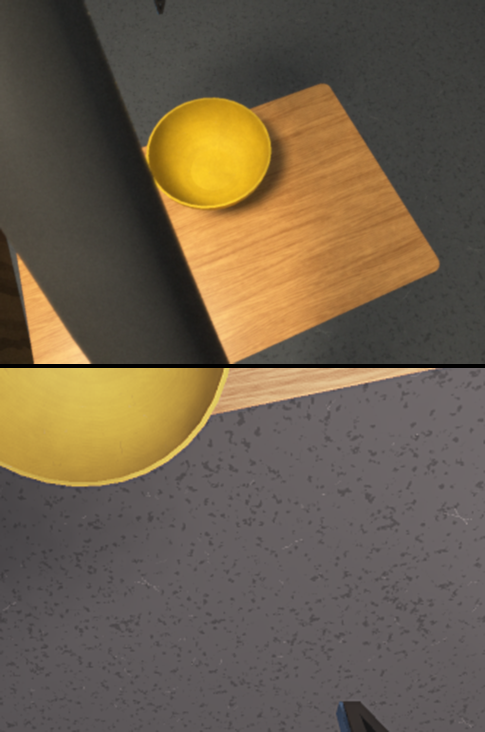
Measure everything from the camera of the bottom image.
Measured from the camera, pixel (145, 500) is 17.9 inches away.
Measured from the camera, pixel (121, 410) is 15.2 inches away.
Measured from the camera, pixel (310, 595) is 20.5 inches away.
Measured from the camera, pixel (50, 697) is 23.0 inches away.
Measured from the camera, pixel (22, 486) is 17.3 inches away.
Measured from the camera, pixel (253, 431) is 16.7 inches away.
